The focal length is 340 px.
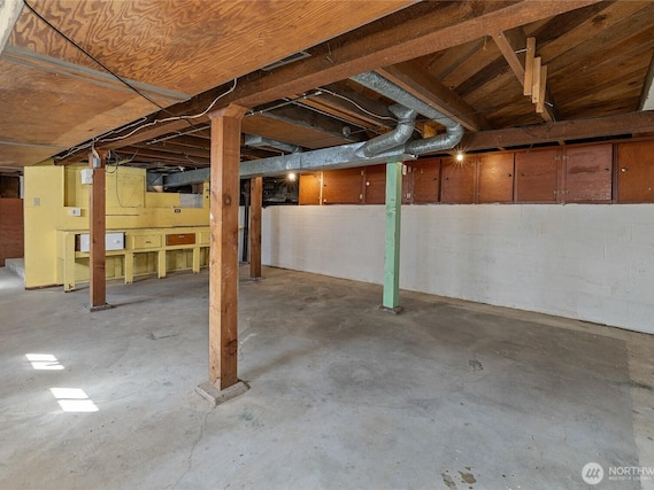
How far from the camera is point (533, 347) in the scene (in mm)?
3160

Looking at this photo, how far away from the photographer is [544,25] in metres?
1.86

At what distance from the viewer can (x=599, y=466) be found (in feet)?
5.39

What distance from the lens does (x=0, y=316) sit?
11.5 ft

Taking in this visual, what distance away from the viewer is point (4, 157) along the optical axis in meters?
3.81

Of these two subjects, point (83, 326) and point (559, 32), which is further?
point (83, 326)

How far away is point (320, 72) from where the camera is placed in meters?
1.61

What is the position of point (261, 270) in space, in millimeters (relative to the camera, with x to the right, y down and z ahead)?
(-1278, 491, 6551)

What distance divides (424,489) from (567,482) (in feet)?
2.15

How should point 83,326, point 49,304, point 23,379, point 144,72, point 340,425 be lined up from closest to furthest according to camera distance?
point 144,72 < point 340,425 < point 23,379 < point 83,326 < point 49,304

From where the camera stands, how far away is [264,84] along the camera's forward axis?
1.85 metres

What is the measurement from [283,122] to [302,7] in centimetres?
221

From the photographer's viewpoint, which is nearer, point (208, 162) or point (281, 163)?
point (281, 163)

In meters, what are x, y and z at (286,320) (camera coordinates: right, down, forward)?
(-0.44, 0.83, 3.70)

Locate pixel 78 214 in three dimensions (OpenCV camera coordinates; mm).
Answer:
(-3769, -471, 5048)

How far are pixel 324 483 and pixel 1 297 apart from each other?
497cm

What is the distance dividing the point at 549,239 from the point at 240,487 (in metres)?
4.32

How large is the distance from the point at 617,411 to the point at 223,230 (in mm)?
2676

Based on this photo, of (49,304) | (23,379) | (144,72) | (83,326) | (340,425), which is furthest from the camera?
(49,304)

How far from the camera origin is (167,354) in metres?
2.72

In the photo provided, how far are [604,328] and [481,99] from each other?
2896 millimetres

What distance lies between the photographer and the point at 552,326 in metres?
3.79

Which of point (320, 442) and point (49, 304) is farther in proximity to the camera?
point (49, 304)
